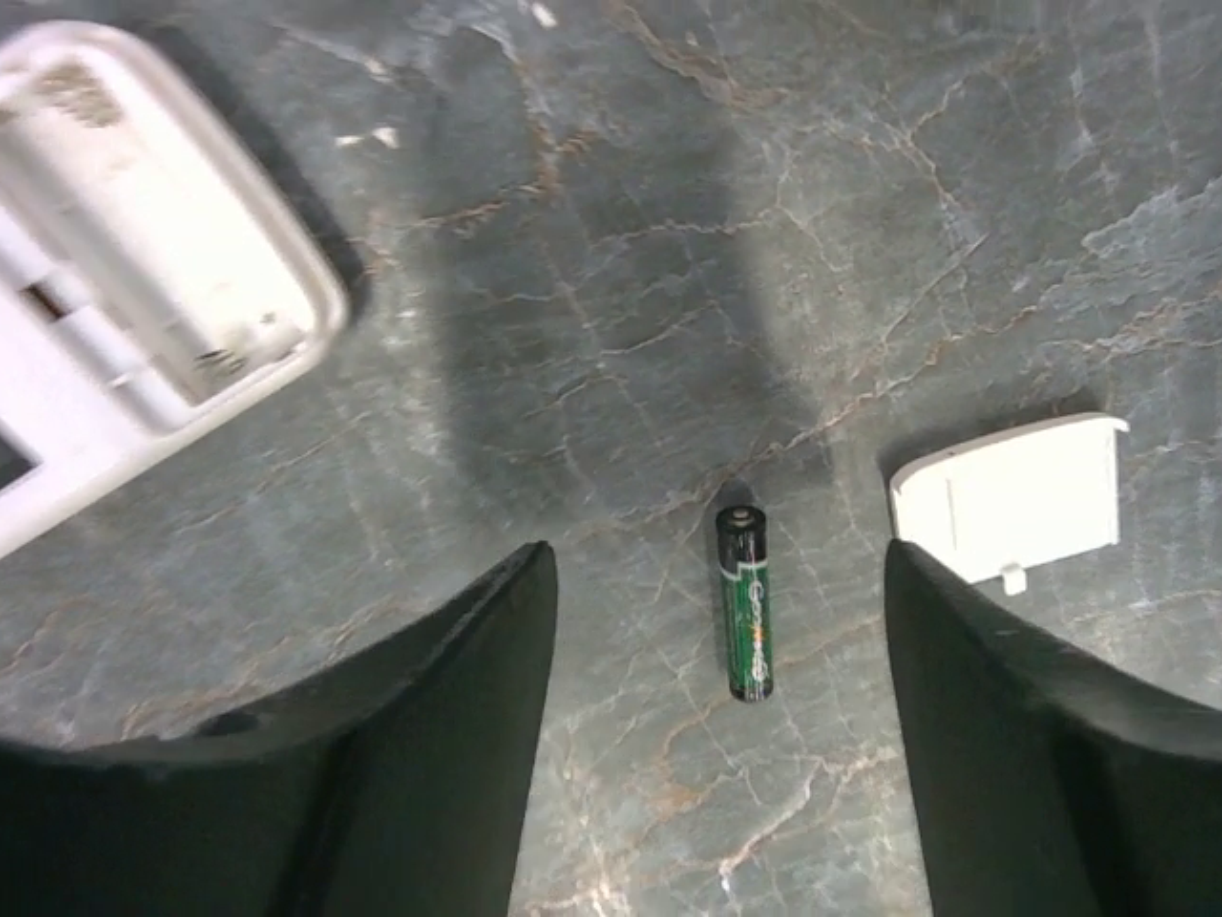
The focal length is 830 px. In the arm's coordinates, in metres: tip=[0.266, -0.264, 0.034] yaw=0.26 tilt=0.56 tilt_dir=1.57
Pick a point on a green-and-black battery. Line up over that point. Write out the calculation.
Green-and-black battery: at (743, 600)
Spot straight below the gripper: (703, 522)
Error right in the picture ≈ 0.008 m
Error up in the picture ≈ -0.017 m
Picture right, in the arm's axes = (cos(yaw), sin(yaw)) = (cos(0.26), sin(0.26)) = (0.966, 0.257)
Picture up, in the arm's axes = (-sin(yaw), cos(yaw)) = (-0.257, 0.966)
Move = error right × picture right + error up × picture up = 0.008 × (0.966, 0.257) + (-0.017) × (-0.257, 0.966) = (0.012, -0.014) m
Target = tip + move = (0.266, -0.264) + (0.012, -0.014) = (0.278, -0.278) m
Distance to move = √(0.012² + (-0.014)²) = 0.018 m
Lined up to begin with (within 0.02 m)? 0.018 < 0.02, so yes
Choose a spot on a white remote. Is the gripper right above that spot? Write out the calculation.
White remote: at (98, 287)
Spot straight below the gripper: (703, 522)
Error right in the picture ≈ -0.091 m
Error up in the picture ≈ 0.052 m
Picture right, in the arm's axes = (cos(yaw), sin(yaw)) = (cos(0.26), sin(0.26)) = (0.966, 0.257)
Picture up, in the arm's axes = (-sin(yaw), cos(yaw)) = (-0.257, 0.966)
Move = error right × picture right + error up × picture up = -0.091 × (0.966, 0.257) + 0.052 × (-0.257, 0.966) = (-0.101, 0.027) m
Target = tip + move = (0.266, -0.264) + (-0.101, 0.027) = (0.165, -0.237) m
Distance to move = √((-0.101)² + 0.027²) = 0.105 m
Lined up (within 0.02 m)? 0.105 ≥ 0.02, so no
